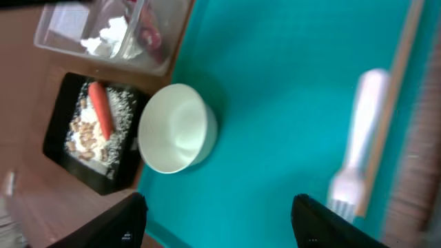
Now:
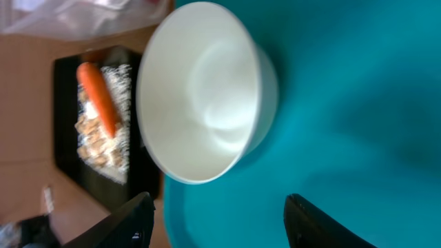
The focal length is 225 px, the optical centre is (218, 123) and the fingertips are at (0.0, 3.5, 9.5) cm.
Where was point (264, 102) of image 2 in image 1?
[206, 139]
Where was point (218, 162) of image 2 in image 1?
[177, 165]
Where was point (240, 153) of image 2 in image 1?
[190, 162]
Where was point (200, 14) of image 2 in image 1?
[182, 89]
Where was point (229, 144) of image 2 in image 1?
[185, 157]
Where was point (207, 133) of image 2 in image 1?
[174, 149]
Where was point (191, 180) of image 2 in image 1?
[162, 170]
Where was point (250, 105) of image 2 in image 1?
[200, 139]
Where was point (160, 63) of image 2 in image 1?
[156, 107]
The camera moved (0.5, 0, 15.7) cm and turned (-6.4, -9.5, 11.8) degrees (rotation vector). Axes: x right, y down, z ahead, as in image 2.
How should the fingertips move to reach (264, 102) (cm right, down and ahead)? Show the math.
Same point in image 1: (206, 139)
Lens distortion: small
Corrected for the turn = (206, 139) rotated by (6.4, 9.5, -11.8) degrees = (244, 112)
Shift in x = 244 − 264 = -20 px
Pixels from centre = 244 − 218 = 26 px
Depth = (focal length × move right − pixels from centre × move ahead) / shift = (225 × 0.5 − 26 × 15.7) / (-20) = (112.5 − 408.2) / (-20) = -295.7 / (-20) = 14.8 cm
Right of the camera = (x − centre x) × depth / focal length = (264 − 218) × 14.8 / 225 = 3.0 cm
Down from the camera = (y − centre y) × depth / focal length = (102 − 123) × 14.8 / 225 = -1.4 cm
Offset = (right, down, depth) − fingertips = (3.0, -1.4, 14.8) − (0.0, 3.5, 9.5) = (3.0, -4.9, 5.3) cm
Between the fingers? no
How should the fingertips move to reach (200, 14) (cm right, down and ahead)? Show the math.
Same point in image 1: (182, 89)
Lens distortion: small
Corrected for the turn = (182, 89) rotated by (6.4, 9.5, -11.8) degrees = (210, 68)
Shift in y = 68 − 14 = 54 px
Pixels from centre = 68 − 123 = -55 px
Depth = (focal length × move down − pixels from centre × move ahead) / shift = (225 × 0 − (-55) × 15.7) / 54 = (0 − (-863.5)) / 54 = 863.5 / 54 = 16.0 cm
Right of the camera = (x − centre x) × depth / focal length = (200 − 218) × 16.0 / 225 = -1.3 cm
Down from the camera = (y − centre y) × depth / focal length = (14 − 123) × 16.0 / 225 = -7.8 cm
Offset = (right, down, depth) − fingertips = (-1.3, -7.8, 16.0) − (0.0, 3.5, 9.5) = (-1.3, -11.3, 6.5) cm
Between the fingers? no
